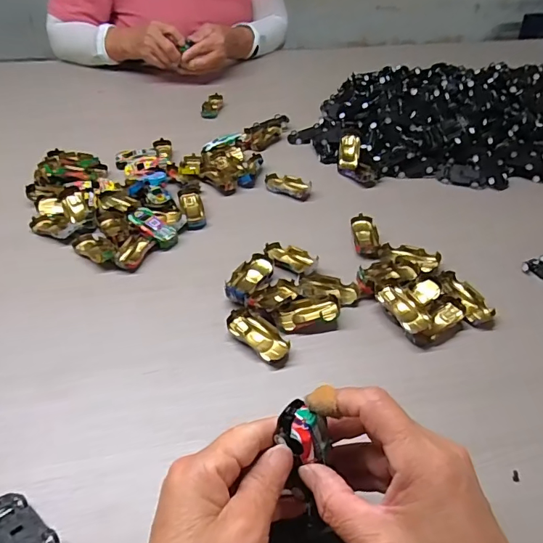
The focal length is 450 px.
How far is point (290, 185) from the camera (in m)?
0.606
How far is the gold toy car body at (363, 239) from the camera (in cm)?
53.7
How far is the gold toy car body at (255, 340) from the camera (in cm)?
42.3
